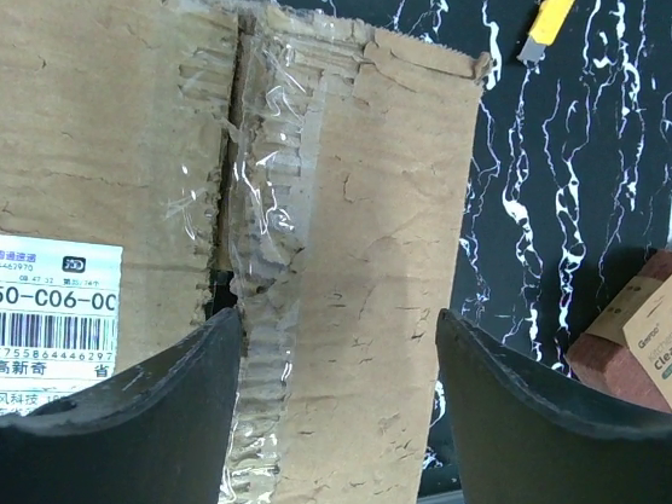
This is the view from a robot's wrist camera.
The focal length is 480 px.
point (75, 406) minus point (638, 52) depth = -343 mm
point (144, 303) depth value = 161 mm
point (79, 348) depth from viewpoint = 158 mm
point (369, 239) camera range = 173 mm
